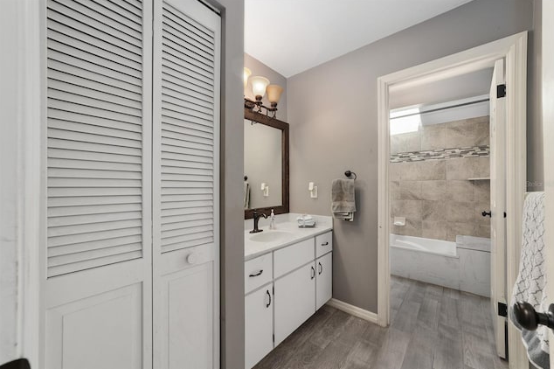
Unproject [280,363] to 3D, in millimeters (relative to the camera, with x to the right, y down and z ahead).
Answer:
(27, 1252, 1640)

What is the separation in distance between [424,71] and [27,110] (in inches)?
89.7

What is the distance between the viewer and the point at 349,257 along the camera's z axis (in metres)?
2.25

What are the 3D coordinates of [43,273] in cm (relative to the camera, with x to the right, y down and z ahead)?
(-64, 24, 64)

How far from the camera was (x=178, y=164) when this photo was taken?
952 mm

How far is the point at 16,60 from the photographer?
389 millimetres

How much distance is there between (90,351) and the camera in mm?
738

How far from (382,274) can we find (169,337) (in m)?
1.76

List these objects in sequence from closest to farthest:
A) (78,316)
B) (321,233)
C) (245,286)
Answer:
(78,316), (245,286), (321,233)

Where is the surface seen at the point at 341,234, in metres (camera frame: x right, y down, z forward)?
(0.64, 0.50, 2.32)

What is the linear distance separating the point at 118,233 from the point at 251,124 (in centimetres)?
170

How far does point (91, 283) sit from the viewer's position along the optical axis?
29.1 inches

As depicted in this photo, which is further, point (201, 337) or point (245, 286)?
point (245, 286)

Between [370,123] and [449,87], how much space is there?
1.66m

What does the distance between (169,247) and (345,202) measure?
1620mm

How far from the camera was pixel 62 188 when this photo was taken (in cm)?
69

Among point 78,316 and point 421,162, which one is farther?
point 421,162

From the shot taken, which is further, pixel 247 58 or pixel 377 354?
pixel 247 58

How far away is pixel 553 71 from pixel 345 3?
1.64m

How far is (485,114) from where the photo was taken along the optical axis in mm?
2913

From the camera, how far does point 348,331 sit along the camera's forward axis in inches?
77.6

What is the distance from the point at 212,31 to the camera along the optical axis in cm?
106

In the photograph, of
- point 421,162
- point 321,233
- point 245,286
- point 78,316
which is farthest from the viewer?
point 421,162
